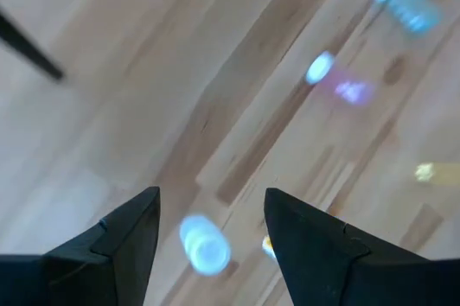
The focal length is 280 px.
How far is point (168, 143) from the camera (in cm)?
26.6
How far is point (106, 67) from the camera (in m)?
0.256
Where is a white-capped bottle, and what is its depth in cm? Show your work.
Position in the image: (204, 244)
Endpoints: (185, 253), (223, 234)
Size in the image = √((223 − 185)² + (253 − 234)²) = 42 px
True size ≈ 3.4 cm
Distance from the camera = focal length × true size / size in the image = 280 × 3.4 / 42 = 22.7 cm
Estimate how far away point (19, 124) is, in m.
0.245
